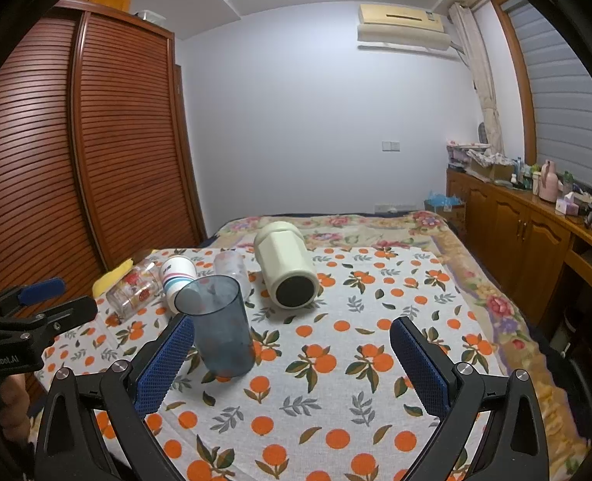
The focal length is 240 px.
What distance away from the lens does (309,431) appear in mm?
161

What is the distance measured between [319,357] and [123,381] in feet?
0.741

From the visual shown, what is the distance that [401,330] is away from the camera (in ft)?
0.306

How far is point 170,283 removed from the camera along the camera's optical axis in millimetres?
316

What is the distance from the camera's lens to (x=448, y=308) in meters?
0.283

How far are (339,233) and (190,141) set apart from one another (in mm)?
1931

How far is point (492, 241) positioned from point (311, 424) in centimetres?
171.1

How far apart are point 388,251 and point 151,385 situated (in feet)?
1.531

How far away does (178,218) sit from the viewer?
124.8 centimetres

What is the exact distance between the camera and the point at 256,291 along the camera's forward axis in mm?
377

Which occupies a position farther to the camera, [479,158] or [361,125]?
[361,125]

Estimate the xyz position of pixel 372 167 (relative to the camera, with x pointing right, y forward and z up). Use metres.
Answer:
(0.711, 2.064, 0.681)

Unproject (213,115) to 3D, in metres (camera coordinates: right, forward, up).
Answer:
(-0.818, 2.056, 1.261)

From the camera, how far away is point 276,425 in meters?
0.169

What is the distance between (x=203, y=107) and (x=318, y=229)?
1.820 m

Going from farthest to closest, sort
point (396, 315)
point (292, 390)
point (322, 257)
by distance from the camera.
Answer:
point (322, 257)
point (396, 315)
point (292, 390)

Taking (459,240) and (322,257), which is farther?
(459,240)

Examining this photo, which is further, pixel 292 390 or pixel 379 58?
pixel 379 58

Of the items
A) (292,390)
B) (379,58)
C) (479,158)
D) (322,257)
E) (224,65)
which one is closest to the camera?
(292,390)

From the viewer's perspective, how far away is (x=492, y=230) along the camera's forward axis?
1.220 meters

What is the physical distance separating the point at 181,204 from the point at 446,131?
7.670 feet

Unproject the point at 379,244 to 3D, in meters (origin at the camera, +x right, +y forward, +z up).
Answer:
(0.399, 1.097, -0.017)

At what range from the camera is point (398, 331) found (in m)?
0.096
